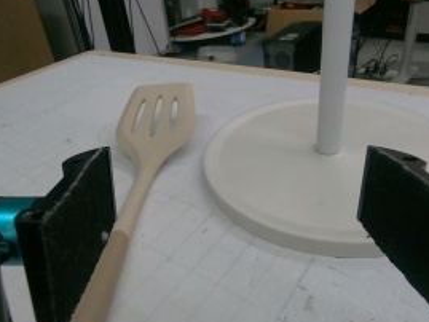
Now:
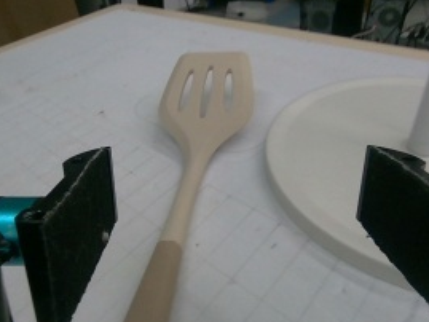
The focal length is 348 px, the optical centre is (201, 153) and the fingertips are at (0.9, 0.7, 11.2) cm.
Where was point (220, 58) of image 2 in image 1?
[168, 88]
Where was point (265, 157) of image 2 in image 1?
[203, 165]
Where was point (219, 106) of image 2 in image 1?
[166, 126]
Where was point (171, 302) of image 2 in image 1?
[117, 276]
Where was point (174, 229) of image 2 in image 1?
[124, 225]
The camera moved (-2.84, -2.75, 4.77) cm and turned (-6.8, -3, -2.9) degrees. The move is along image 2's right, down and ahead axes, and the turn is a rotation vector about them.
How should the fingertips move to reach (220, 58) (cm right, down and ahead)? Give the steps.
Same point in image 1: (168, 88)
Lens distortion: small
With the camera's turn undone = (168, 88) rotated by (6.8, 3, 2.9) degrees = (190, 43)
Disparity in x = 190 - 220 = -30 px
Pixels from centre = 190 - 201 = -11 px
Depth = (focal length * move right - pixels from centre * move ahead) / disparity = (348 * (-2.84) - (-11) * 4.77) / (-30) = (-988.32 - (-52.47)) / (-30) = -935.85 / (-30) = 31.2 cm
Right of the camera = (x - centre x) * depth / focal length = (220 - 201) * 31.2 / 348 = 1.7 cm
Down from the camera = (y - centre y) * depth / focal length = (58 - 153) * 31.2 / 348 = -8.5 cm
Offset = (right, down, depth) - fingertips = (1.7, -8.5, 31.2) - (0.9, 0.7, 11.2) = (0.8, -9.2, 20.0) cm
Between the fingers? no
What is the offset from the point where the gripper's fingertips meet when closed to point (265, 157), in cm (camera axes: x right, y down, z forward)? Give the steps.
Same point in image 1: (203, 165)
Lens distortion: small
With the camera's turn undone = (203, 165) rotated by (6.8, 3, 2.9) degrees = (222, 124)
Disparity in x = 222 - 265 = -43 px
Pixels from centre = 222 - 201 = 21 px
Depth = (focal length * move right - pixels from centre * move ahead) / disparity = (348 * (-2.84) - 21 * 4.77) / (-43) = (-988.32 - 100.17) / (-43) = -1088.49 / (-43) = 25.3 cm
Right of the camera = (x - centre x) * depth / focal length = (265 - 201) * 25.3 / 348 = 4.7 cm
Down from the camera = (y - centre y) * depth / focal length = (157 - 153) * 25.3 / 348 = 0.3 cm
Offset = (right, down, depth) - fingertips = (4.7, 0.3, 25.3) - (0.9, 0.7, 11.2) = (3.8, -0.4, 14.1) cm
Between the fingers? no
